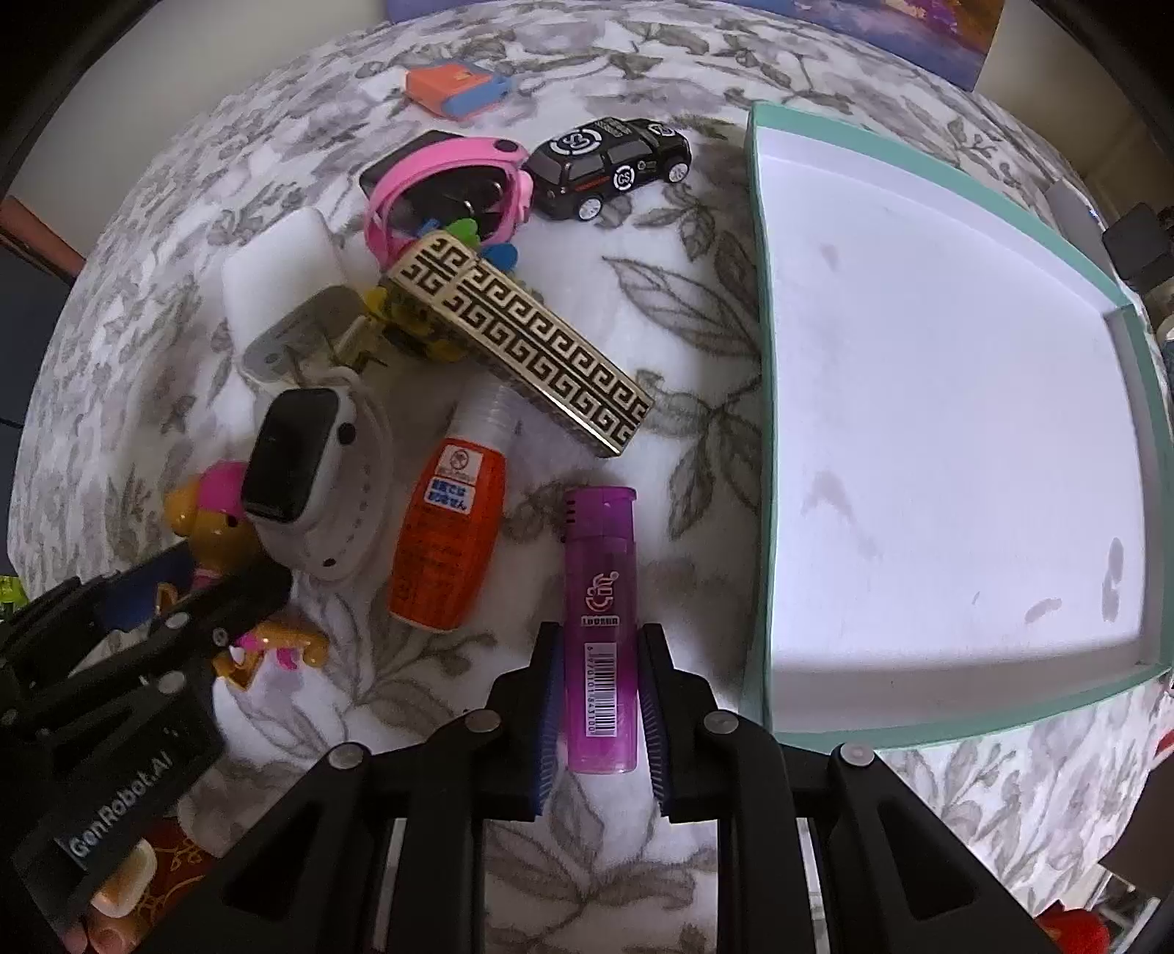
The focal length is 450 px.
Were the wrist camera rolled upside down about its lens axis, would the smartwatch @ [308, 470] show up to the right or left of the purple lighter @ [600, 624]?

Right.

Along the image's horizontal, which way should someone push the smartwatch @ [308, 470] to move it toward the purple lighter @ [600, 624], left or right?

Right.

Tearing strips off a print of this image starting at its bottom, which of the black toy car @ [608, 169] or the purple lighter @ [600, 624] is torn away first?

The purple lighter.

